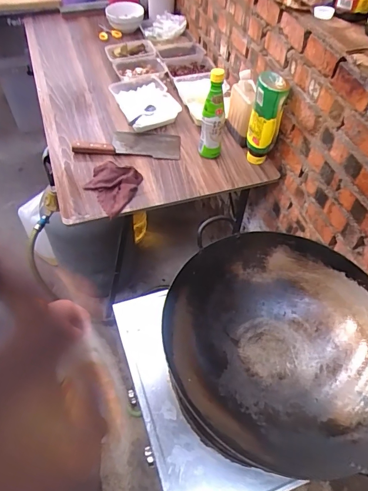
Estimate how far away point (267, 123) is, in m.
0.963
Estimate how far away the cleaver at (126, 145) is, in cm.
111.8
